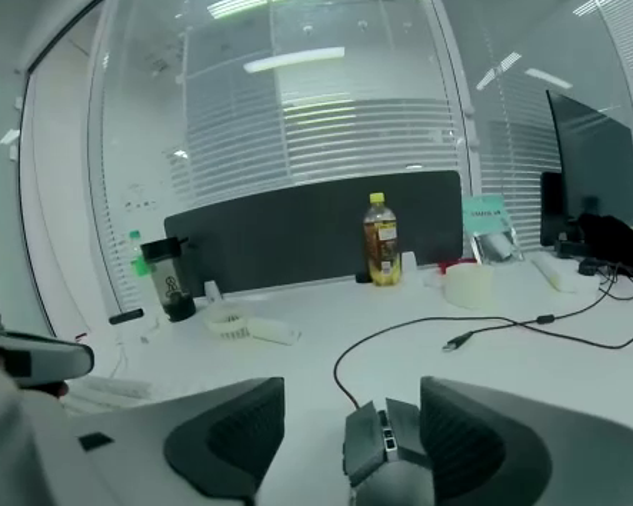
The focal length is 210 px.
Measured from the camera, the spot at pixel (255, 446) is 2.3 in away.
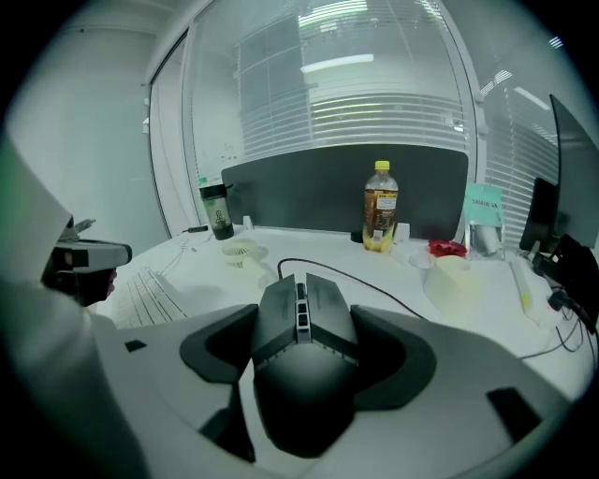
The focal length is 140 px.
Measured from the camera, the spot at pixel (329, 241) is 15.4 in away.
